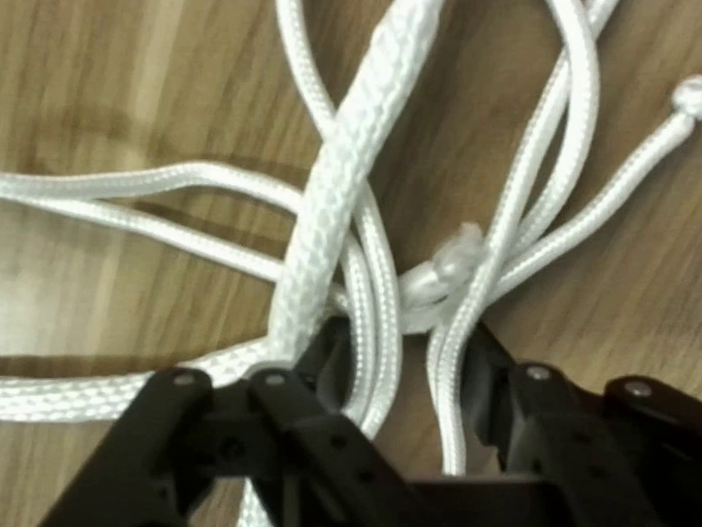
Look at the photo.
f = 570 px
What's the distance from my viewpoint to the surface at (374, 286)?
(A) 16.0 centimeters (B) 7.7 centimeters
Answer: (A)
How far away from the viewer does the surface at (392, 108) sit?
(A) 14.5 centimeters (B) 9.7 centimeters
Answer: (A)
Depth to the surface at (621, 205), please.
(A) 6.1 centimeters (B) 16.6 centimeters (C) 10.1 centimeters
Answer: (B)
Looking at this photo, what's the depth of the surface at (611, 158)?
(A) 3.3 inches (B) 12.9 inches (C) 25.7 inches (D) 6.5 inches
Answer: (D)
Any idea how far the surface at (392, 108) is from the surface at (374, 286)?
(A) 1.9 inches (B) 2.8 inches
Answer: (A)
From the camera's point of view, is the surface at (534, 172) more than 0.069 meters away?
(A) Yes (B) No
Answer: (A)
